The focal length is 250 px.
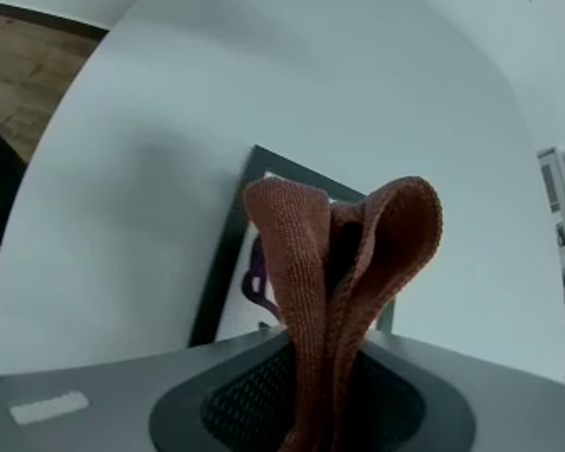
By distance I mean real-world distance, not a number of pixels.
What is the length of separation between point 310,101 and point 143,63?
0.15m

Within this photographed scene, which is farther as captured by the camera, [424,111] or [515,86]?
[515,86]

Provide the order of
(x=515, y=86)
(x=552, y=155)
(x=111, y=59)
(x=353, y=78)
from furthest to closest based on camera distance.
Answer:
(x=552, y=155) > (x=515, y=86) > (x=353, y=78) > (x=111, y=59)

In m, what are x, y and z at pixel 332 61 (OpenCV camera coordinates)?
(0.050, -0.184, 0.245)

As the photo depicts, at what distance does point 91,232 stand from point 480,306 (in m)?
0.39

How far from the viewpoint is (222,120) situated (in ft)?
0.60

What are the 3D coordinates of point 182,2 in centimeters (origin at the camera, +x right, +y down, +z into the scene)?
(-10.6, -21.0, 19.0)

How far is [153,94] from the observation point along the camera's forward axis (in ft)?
0.55

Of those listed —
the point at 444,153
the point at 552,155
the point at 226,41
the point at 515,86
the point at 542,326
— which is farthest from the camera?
the point at 552,155

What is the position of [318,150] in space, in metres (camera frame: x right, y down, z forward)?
(0.030, -0.065, 0.211)

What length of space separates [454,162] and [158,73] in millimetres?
364

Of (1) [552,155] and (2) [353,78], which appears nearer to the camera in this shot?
(2) [353,78]

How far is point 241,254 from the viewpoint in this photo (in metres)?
0.16

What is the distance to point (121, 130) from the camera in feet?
0.51

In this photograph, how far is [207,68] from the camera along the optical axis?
18.7 cm

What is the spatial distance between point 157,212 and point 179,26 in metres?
0.17

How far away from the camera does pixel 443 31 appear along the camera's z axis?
43.1 centimetres

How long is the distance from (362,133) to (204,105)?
152 mm

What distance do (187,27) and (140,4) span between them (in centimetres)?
5.5

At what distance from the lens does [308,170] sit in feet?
0.63

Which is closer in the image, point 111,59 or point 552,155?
point 111,59

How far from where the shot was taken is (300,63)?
226mm

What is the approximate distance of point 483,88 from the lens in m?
0.44
